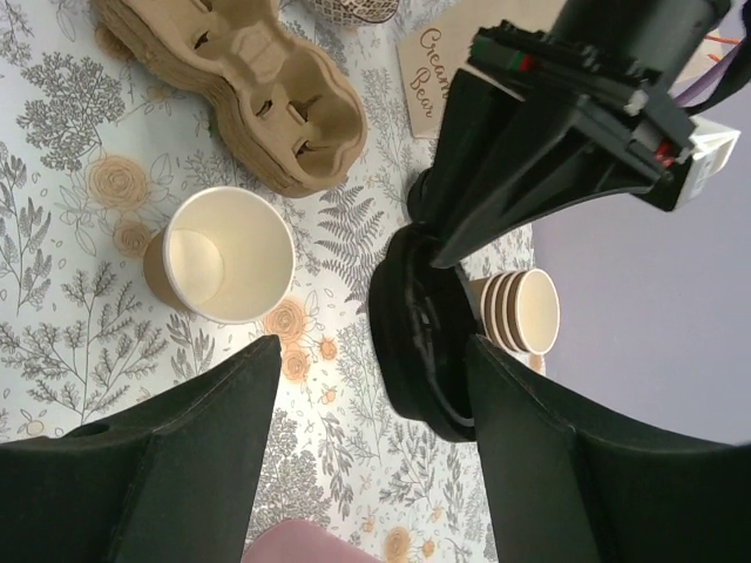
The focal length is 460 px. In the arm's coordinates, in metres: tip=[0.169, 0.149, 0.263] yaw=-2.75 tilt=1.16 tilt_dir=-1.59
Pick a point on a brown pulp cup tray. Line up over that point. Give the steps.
Brown pulp cup tray: pixel (290, 114)
Going straight down, the gripper lands at: (140, 344)
Offset right in the picture ≈ 0.094 m
Offset up in the picture ≈ 0.195 m
Picture right, in the arm's axes = (cos(yaw), sin(yaw)) = (cos(-2.75), sin(-2.75)) = (-0.924, -0.382)
Picture up, in the arm's axes = (-sin(yaw), cos(yaw)) = (0.382, -0.924)
Move = offset right × picture right + offset up × picture up = 0.094 × (-0.924, -0.382) + 0.195 × (0.382, -0.924) = (-0.012, -0.216) m
Target = tip + move = (0.169, 0.149) + (-0.012, -0.216) = (0.157, -0.067) m
Distance to move = √((-0.012)² + (-0.216)²) = 0.216 m
Lined up before the move (within 0.02 m)? 0.216 ≥ 0.02, so no
